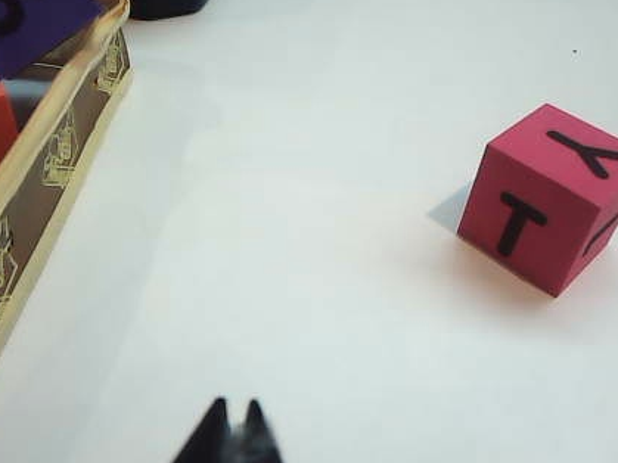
Projected onto the approach axis, the distance from the fingertips to the pinkish-red block near (555, 186) comes to 0.155 m.
Compared with the jaws, the pinkish-red block near (555, 186) is off to the right.
